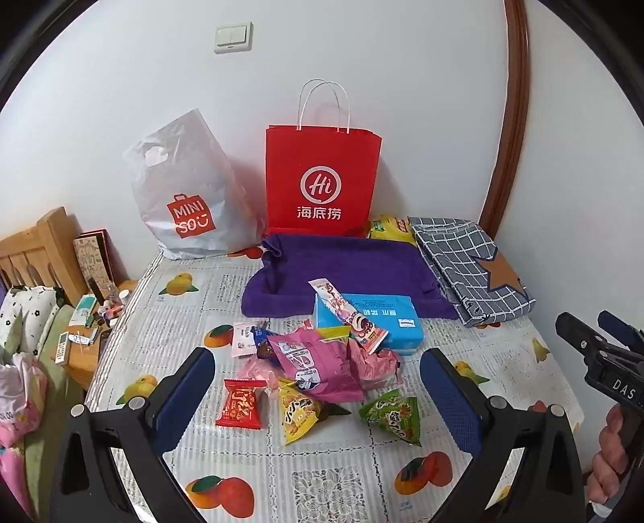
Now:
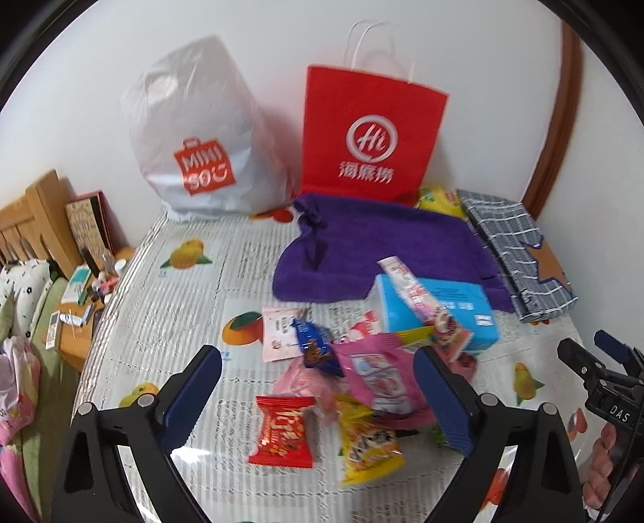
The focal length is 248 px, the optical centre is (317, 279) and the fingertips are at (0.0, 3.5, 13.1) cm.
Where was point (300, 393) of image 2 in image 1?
[255, 377]
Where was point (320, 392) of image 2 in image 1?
[268, 376]
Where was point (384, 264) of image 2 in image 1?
[313, 283]
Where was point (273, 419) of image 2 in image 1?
[233, 393]
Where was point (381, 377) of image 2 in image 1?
[297, 355]
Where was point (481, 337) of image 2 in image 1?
[404, 336]
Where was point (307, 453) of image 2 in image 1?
[256, 418]
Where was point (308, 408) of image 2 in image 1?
[261, 389]
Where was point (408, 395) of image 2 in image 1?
[316, 367]
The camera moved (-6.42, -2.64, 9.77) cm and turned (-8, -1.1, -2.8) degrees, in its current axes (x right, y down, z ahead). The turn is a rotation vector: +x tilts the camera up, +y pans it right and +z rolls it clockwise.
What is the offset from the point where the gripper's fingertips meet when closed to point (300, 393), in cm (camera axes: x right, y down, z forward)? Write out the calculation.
Match in image 1: (255, 377)
Lens distortion: small
Corrected for the turn = (255, 377) rotated by (8, 1.1, 2.8) degrees = (259, 336)
Disparity in y = 336 − 393 = -57 px
Pixels from centre = 336 − 279 = 57 px
Depth = (focal length × move down − pixels from centre × move ahead) / disparity = (248 × (-2.64) − 57 × 9.77) / (-57) = (-654.72 − 556.89) / (-57) = -1211.61 / (-57) = 21.3 cm
Right of the camera ≈ -1.6 cm
Down from the camera ≈ 10.5 cm
Offset = (right, down, depth) − fingertips = (-1.6, 10.5, 21.3) − (0.0, 3.5, 13.1) = (-1.6, 7.0, 8.2) cm
Between the fingers? no
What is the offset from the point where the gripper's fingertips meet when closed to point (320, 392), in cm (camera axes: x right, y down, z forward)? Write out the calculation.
Match in image 1: (268, 376)
Lens distortion: small
Corrected for the turn = (268, 376) rotated by (8, 1.1, 2.8) degrees = (271, 335)
Disparity in y = 335 − 392 = -57 px
Pixels from centre = 335 − 279 = 56 px
Depth = (focal length × move down − pixels from centre × move ahead) / disparity = (248 × (-2.64) − 56 × 9.77) / (-57) = (-654.72 − 547.12) / (-57) = -1201.84 / (-57) = 21.1 cm
Right of the camera ≈ 0.3 cm
Down from the camera ≈ 10.3 cm
Offset = (right, down, depth) − fingertips = (0.3, 10.3, 21.1) − (0.0, 3.5, 13.1) = (0.3, 6.8, 8.0) cm
Between the fingers? no
